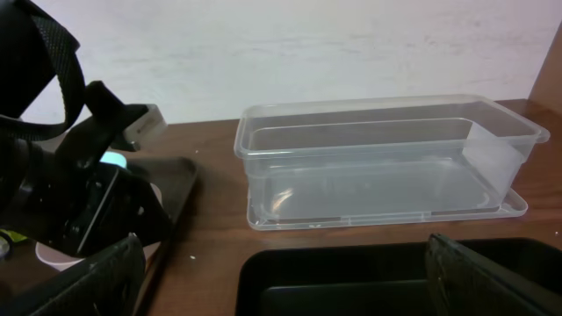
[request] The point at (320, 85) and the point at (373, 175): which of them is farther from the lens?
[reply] point at (320, 85)
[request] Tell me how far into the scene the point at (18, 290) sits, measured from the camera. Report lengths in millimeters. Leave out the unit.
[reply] 282
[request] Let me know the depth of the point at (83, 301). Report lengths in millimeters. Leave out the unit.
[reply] 73
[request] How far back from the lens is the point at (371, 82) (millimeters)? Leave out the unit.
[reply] 586
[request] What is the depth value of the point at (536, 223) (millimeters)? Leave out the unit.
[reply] 314
